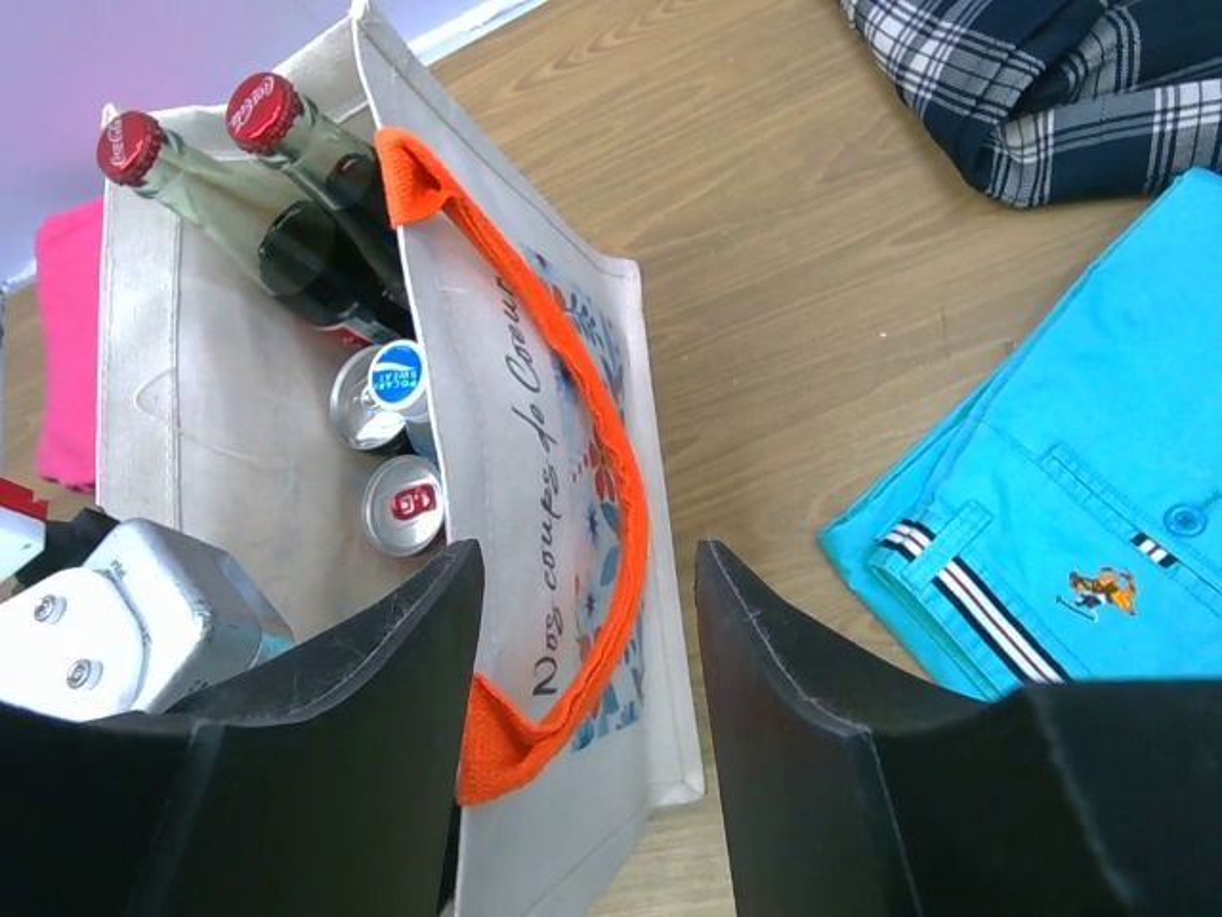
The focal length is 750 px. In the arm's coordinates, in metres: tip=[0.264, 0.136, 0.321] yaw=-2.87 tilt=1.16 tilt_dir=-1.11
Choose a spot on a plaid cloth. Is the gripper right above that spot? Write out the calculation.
Plaid cloth: at (1054, 100)
Going straight down, the gripper lands at: (816, 619)
Error right in the image ≈ 0.151 m
Error up in the image ≈ 0.268 m
Image right, in the arm's axes = (cos(yaw), sin(yaw)) = (cos(-2.87), sin(-2.87)) = (-0.963, -0.268)
Image up, in the arm's axes = (-sin(yaw), cos(yaw)) = (0.268, -0.963)
Move = error right × image right + error up × image up = 0.151 × (-0.963, -0.268) + 0.268 × (0.268, -0.963) = (-0.074, -0.299) m
Goal = tip + move = (0.264, 0.136) + (-0.074, -0.299) = (0.190, -0.163) m
Length of the move = √((-0.074)² + (-0.299)²) = 0.308 m
Lined up (within 0.02 m)? 0.308 ≥ 0.02, so no
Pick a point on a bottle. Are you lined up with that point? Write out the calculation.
Bottle: at (264, 224)
Going straight down, the gripper lands at: (816, 619)
Error right in the image ≈ -0.207 m
Error up in the image ≈ 0.178 m
Image right, in the arm's axes = (cos(yaw), sin(yaw)) = (cos(-2.87), sin(-2.87)) = (-0.963, -0.268)
Image up, in the arm's axes = (-sin(yaw), cos(yaw)) = (0.268, -0.963)
Move = error right × image right + error up × image up = -0.207 × (-0.963, -0.268) + 0.178 × (0.268, -0.963) = (0.247, -0.116) m
Goal = tip + move = (0.264, 0.136) + (0.247, -0.116) = (0.511, 0.020) m
Length of the move = √(0.247² + (-0.116)²) = 0.273 m
Lined up (within 0.02 m)? 0.273 ≥ 0.02, so no
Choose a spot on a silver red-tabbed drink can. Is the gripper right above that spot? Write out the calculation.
Silver red-tabbed drink can: at (405, 514)
Going straight down, the gripper lands at: (816, 619)
Error right in the image ≈ -0.178 m
Error up in the image ≈ 0.052 m
Image right, in the arm's axes = (cos(yaw), sin(yaw)) = (cos(-2.87), sin(-2.87)) = (-0.963, -0.268)
Image up, in the arm's axes = (-sin(yaw), cos(yaw)) = (0.268, -0.963)
Move = error right × image right + error up × image up = -0.178 × (-0.963, -0.268) + 0.052 × (0.268, -0.963) = (0.185, -0.002) m
Goal = tip + move = (0.264, 0.136) + (0.185, -0.002) = (0.449, 0.134) m
Length of the move = √(0.185² + (-0.002)²) = 0.185 m
Lined up (within 0.02 m)? 0.185 ≥ 0.02, so no
